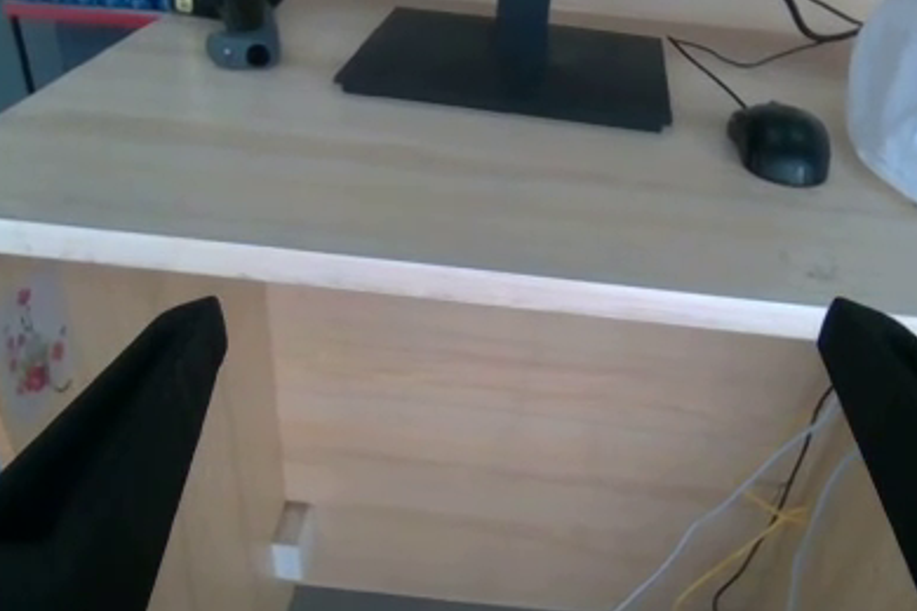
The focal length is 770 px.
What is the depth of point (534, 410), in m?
0.999
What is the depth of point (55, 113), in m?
0.448
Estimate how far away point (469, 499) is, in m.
1.114
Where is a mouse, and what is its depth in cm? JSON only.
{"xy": [779, 135], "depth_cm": 45.7}
